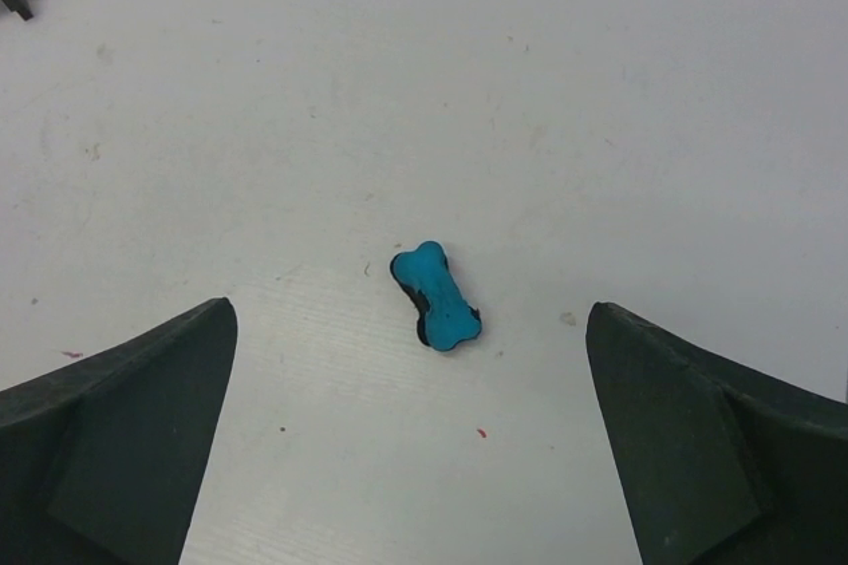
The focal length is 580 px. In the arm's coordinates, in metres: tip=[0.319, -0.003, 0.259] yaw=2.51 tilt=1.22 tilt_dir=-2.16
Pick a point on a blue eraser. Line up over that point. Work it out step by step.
Blue eraser: pixel (448, 316)
Spot straight below the gripper: (452, 398)
Offset right in the picture ≈ -0.001 m
Offset up in the picture ≈ 0.051 m
Picture right, in the arm's axes = (cos(yaw), sin(yaw)) = (cos(2.51), sin(2.51)) = (-0.807, 0.590)
Picture up, in the arm's axes = (-sin(yaw), cos(yaw)) = (-0.590, -0.807)
Move = offset right × picture right + offset up × picture up = -0.001 × (-0.807, 0.590) + 0.051 × (-0.590, -0.807) = (-0.029, -0.042) m
Goal = tip + move = (0.319, -0.003) + (-0.029, -0.042) = (0.290, -0.045) m
Distance to move = √((-0.029)² + (-0.042)²) = 0.051 m
Lined up before moving (within 0.02 m)? 0.051 ≥ 0.02, so no
